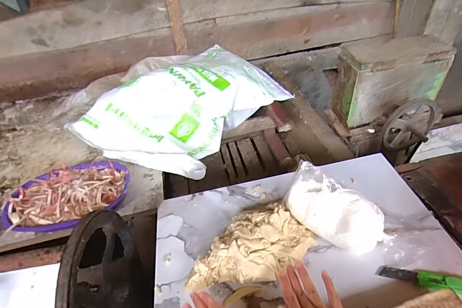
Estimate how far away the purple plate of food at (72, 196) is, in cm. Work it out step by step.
Edge pixels: (2, 212), (128, 184)
Real size ≈ 35.9 cm
Size in the image = √((128 - 2)² + (212 - 184)²) = 129 px
Focal length ≈ 280 px
Depth = focal length · real size / size in the image = 280 · 35.9 / 129 = 77.9 cm
